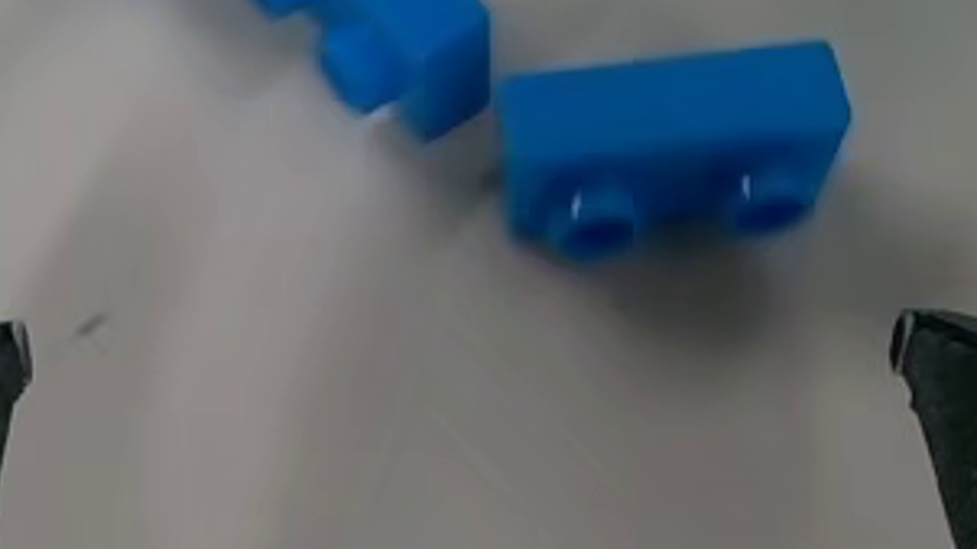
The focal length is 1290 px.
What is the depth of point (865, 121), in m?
0.133
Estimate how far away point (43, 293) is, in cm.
13.7
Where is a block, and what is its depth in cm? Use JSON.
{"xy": [725, 141], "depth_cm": 11.8}
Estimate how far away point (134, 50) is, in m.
0.151
